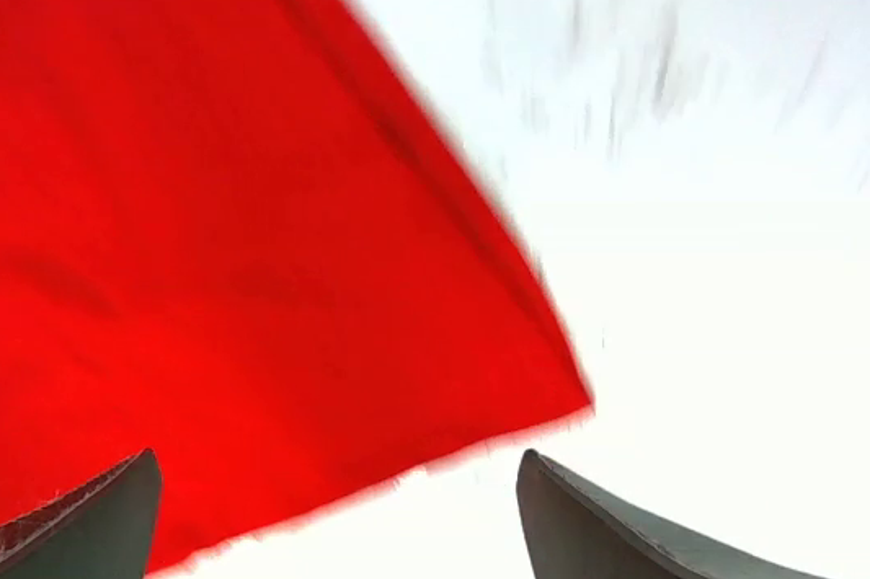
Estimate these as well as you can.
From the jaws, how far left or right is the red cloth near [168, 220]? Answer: Left by 69 millimetres
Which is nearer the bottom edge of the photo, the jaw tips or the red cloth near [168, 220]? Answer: The jaw tips
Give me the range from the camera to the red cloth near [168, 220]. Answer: 260 millimetres
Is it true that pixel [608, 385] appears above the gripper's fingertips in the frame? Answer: Yes
